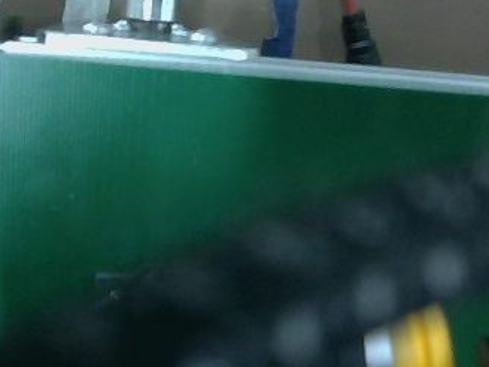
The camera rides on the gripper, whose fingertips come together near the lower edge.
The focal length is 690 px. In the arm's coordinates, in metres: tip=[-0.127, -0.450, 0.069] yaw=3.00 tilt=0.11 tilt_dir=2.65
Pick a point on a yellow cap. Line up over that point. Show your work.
Yellow cap: at (422, 336)
Where the gripper would land: (261, 345)
Gap right in the image: about 0.034 m
Gap up in the image: about 0.007 m
Image right, in the arm's axes = (cos(yaw), sin(yaw)) = (cos(3.00), sin(3.00)) = (-0.990, 0.141)
Image up, in the arm's axes = (-sin(yaw), cos(yaw)) = (-0.141, -0.990)
Move = gap right * image right + gap up * image up = 0.034 * (-0.990, 0.141) + 0.007 * (-0.141, -0.990) = (-0.035, -0.002) m
Goal = tip + move = (-0.127, -0.450) + (-0.035, -0.002) = (-0.162, -0.452) m
Distance to move = sqrt((-0.035)^2 + (-0.002)^2) = 0.035 m
Lined up before the move (within 0.02 m)? 0.035 >= 0.02, so no
